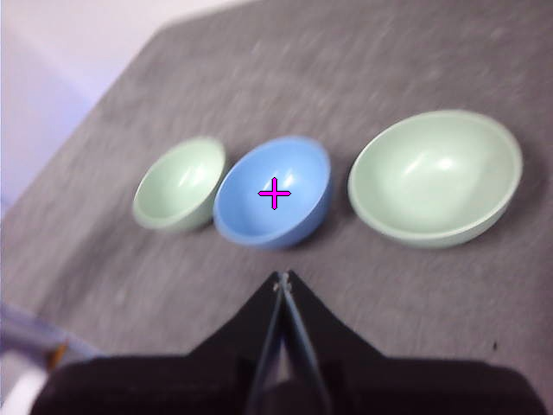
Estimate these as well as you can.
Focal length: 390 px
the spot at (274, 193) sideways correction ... 1.0 cm left
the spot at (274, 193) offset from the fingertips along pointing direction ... 32.8 cm
